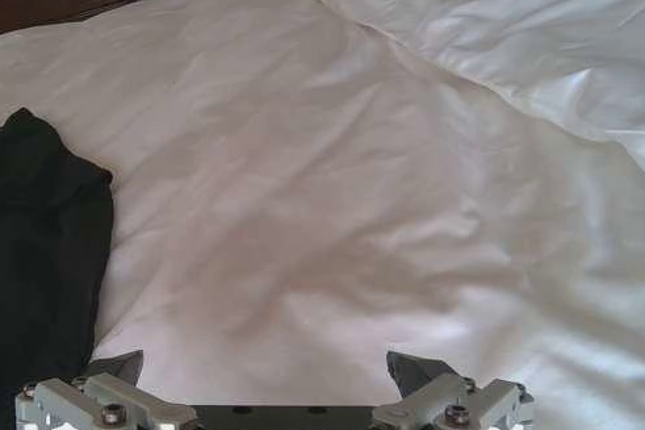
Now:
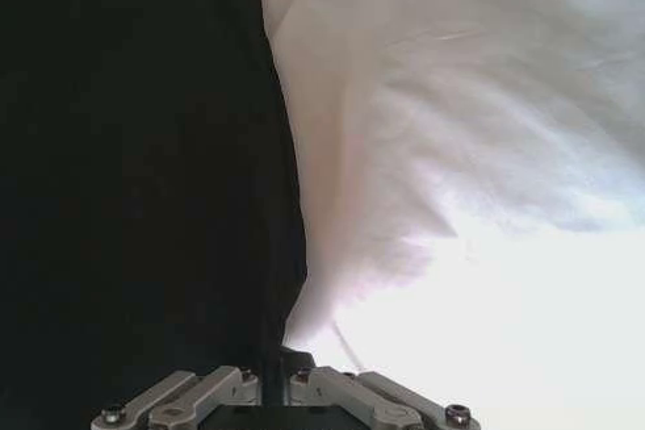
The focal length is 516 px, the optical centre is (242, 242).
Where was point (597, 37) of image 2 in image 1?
out of view
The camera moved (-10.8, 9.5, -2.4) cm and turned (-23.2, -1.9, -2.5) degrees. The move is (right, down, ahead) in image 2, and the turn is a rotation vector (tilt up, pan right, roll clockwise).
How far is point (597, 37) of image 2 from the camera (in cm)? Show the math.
Match in image 1: out of view, so can't triangulate
Estimated depth: about 24.9 cm
